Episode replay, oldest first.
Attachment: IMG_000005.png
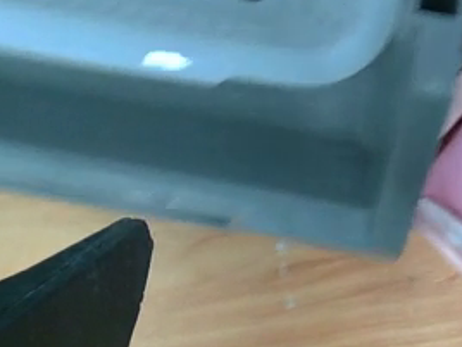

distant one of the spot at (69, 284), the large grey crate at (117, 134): the large grey crate at (117, 134)
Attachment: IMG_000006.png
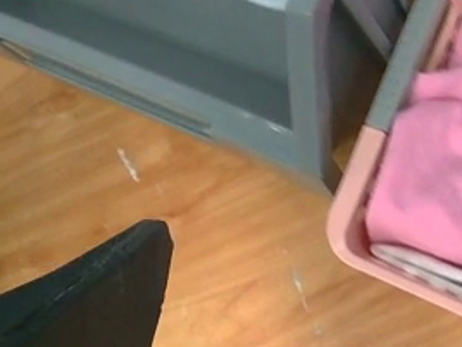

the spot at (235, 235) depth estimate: 43.2 cm
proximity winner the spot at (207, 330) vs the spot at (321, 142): the spot at (321, 142)
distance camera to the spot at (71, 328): 10.6 cm
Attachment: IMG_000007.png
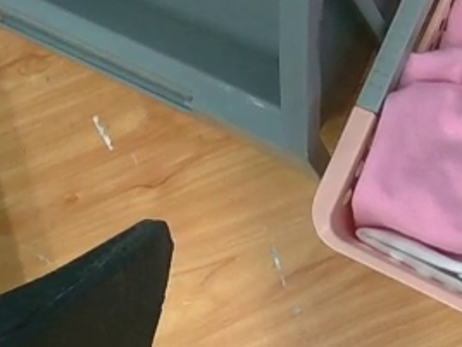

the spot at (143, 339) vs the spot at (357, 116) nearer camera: the spot at (143, 339)
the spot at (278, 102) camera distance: 32.7 cm
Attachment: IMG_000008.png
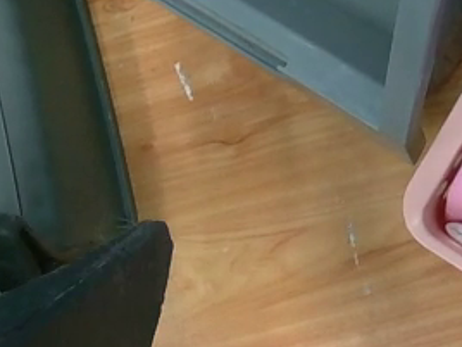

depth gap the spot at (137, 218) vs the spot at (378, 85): 15.3 cm
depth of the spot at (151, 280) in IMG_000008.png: 14.4 cm
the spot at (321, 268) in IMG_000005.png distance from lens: 35.2 cm
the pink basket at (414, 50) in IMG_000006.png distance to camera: 31.3 cm
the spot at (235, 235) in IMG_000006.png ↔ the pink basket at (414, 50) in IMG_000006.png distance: 17.6 cm
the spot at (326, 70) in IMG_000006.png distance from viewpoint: 28.1 cm
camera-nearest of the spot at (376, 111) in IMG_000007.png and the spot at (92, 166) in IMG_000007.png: the spot at (376, 111) in IMG_000007.png
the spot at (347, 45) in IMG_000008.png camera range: 31.6 cm
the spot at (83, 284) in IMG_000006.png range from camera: 11.2 cm
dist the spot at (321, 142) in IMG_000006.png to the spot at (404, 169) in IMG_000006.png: 4.3 cm
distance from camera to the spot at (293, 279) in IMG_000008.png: 39.1 cm
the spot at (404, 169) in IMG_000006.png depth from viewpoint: 31.4 cm
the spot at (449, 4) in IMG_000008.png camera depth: 23.8 cm
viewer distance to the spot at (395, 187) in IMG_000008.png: 36.7 cm
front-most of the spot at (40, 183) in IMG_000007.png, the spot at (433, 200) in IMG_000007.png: the spot at (433, 200) in IMG_000007.png
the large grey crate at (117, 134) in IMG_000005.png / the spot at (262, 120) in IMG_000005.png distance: 7.2 cm
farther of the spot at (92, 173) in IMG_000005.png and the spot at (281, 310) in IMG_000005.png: the spot at (281, 310) in IMG_000005.png
